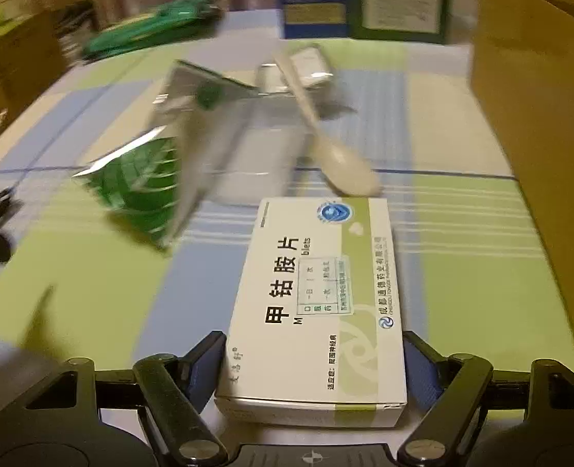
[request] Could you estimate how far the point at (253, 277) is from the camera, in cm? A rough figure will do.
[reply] approximately 16 cm
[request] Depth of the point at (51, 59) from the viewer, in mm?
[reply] approximately 1065 mm
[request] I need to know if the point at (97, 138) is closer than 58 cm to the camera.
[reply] yes
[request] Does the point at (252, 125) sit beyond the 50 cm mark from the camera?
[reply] no
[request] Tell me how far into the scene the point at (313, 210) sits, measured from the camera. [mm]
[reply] approximately 183 mm
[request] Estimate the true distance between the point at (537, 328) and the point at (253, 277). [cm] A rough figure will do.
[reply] approximately 14 cm
